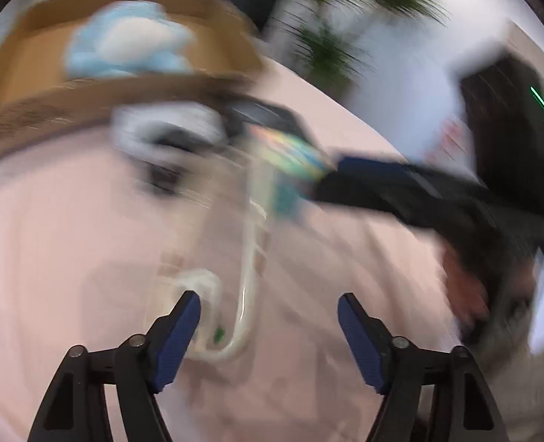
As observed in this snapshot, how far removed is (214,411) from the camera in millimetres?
117

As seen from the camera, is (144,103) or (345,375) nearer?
(345,375)

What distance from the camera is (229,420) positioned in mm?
116

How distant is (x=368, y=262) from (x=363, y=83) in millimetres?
1814

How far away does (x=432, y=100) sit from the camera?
49.47 inches

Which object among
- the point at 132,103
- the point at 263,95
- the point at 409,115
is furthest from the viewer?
the point at 409,115

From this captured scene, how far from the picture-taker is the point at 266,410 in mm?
129

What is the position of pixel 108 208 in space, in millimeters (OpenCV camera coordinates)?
(-161, -15, 188)

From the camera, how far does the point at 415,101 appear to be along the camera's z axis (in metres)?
1.350

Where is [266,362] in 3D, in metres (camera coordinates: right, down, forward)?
(-0.004, 0.110, 0.156)

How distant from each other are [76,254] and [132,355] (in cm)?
15.6

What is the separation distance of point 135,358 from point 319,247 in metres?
0.217

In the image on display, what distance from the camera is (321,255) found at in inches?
9.63

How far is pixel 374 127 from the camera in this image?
5.446ft

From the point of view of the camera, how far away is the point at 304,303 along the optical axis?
20.3 cm

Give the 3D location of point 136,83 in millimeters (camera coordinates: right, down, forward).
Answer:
(-145, -152, 187)

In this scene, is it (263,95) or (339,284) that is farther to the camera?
(263,95)

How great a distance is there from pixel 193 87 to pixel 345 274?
283mm

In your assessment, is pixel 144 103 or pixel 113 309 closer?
pixel 113 309

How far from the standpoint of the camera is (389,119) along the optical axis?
1552 millimetres

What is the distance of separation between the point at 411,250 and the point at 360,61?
1.758 meters

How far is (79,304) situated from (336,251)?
0.861 ft

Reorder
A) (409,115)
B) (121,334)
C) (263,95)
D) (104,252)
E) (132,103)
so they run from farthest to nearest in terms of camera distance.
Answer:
(409,115) → (263,95) → (132,103) → (104,252) → (121,334)
